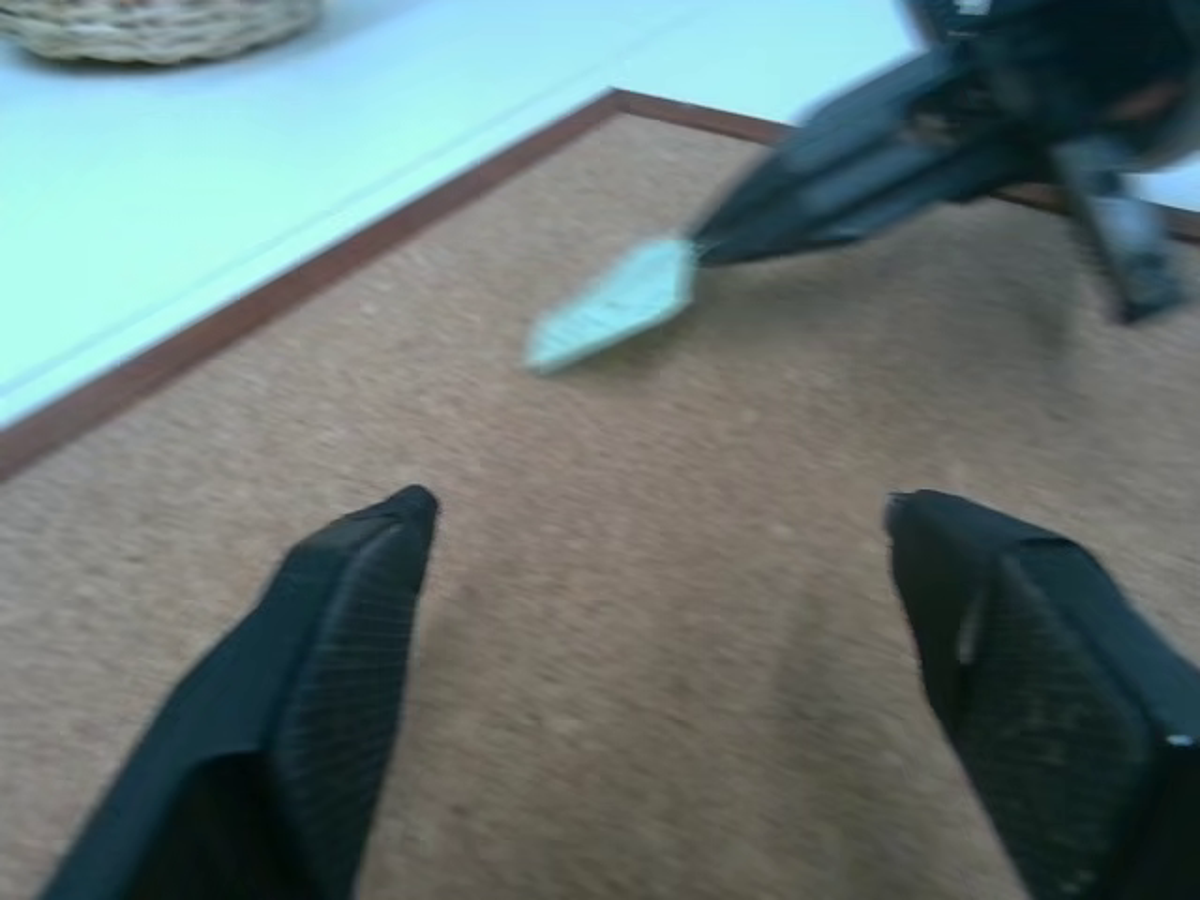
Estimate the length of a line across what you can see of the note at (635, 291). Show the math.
Actual size ≈ 5.3 cm
Edges: (526, 346), (695, 261)
Size in pixels = √((695 - 526)² + (346 - 261)²) = 189 px
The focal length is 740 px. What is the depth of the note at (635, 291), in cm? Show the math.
Distance = focal length · actual size / size in pixels = 740 · 5.3 / 189 = 20.8 cm
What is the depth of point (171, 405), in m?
0.194
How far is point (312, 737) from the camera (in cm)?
6.4
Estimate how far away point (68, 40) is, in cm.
40.1
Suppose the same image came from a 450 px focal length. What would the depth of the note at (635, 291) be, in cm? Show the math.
Distance = focal length · actual size / size in pixels = 450 · 5.3 / 189 = 12.6 cm
